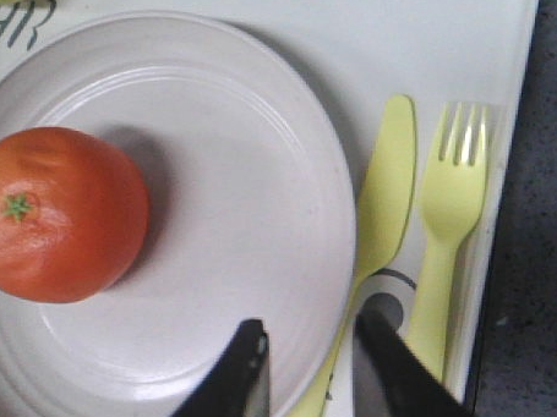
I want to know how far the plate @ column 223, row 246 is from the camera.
11 inches.
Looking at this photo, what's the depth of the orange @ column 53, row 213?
9 inches.
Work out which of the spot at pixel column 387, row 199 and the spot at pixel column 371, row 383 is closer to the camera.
The spot at pixel column 371, row 383.
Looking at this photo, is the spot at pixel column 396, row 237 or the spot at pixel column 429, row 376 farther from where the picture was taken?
The spot at pixel column 396, row 237.
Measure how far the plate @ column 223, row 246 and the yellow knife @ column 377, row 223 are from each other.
3 inches.
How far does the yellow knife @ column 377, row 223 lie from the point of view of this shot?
10 inches.
